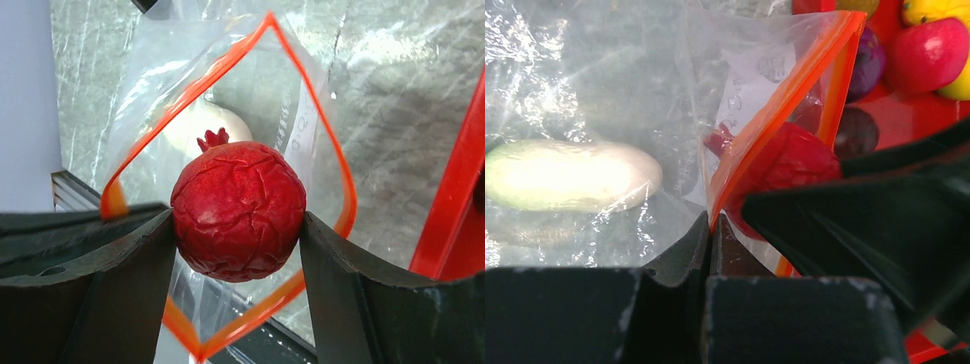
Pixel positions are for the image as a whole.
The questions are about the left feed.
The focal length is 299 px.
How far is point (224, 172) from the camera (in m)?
0.121
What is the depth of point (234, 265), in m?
0.119
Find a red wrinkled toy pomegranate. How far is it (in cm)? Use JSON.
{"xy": [239, 208], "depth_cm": 11.6}
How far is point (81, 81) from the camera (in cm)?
48.1
